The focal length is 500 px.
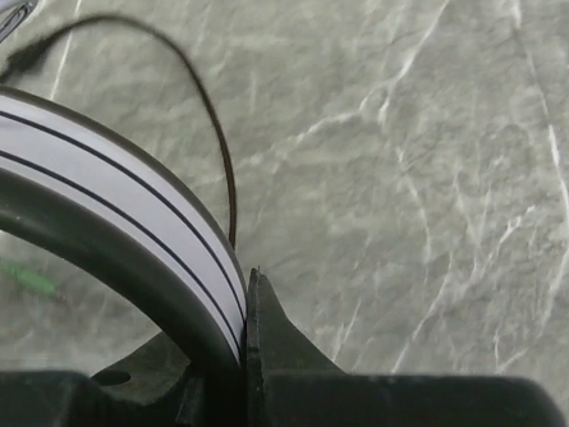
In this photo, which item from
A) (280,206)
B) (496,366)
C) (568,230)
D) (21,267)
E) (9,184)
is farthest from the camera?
(568,230)

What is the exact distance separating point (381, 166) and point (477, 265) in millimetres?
102

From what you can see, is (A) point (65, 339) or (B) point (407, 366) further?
(B) point (407, 366)

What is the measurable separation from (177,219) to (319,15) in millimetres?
309

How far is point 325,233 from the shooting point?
34.7 cm

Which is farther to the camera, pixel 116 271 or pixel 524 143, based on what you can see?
pixel 524 143

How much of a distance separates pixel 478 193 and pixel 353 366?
15.8 centimetres

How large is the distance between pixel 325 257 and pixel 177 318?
0.27 m

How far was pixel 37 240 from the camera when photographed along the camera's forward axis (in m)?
0.07

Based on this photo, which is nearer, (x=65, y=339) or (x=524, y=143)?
(x=65, y=339)

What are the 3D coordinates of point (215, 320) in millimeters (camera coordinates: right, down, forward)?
(-12, 18, 86)

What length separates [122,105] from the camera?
320 millimetres

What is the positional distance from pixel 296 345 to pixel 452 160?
31.7 cm

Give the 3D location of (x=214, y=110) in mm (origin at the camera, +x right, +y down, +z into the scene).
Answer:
(-47, -69, 335)

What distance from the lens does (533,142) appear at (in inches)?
15.60

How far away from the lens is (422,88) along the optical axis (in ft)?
1.23

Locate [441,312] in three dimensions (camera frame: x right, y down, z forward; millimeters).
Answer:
(112, 71, 364)

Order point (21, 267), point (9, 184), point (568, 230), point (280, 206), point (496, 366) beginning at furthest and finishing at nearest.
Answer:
point (568, 230)
point (496, 366)
point (280, 206)
point (21, 267)
point (9, 184)

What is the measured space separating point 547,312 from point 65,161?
0.40 meters

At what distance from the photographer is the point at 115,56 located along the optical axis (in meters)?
0.32

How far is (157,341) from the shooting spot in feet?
0.30

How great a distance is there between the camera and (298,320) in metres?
0.34

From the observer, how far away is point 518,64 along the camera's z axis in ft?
1.31
